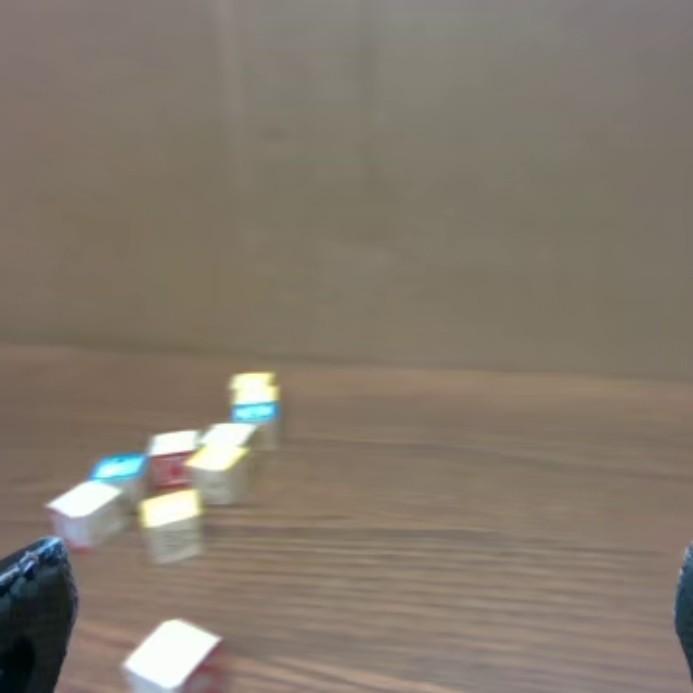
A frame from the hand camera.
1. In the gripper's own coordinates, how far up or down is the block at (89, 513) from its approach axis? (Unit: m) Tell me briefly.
It's 0.193 m down in the gripper's frame.
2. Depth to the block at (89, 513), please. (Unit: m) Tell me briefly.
It's roughly 0.399 m from the lens.
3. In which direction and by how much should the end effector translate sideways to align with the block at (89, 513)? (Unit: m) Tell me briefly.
Should be 0.183 m to the left.
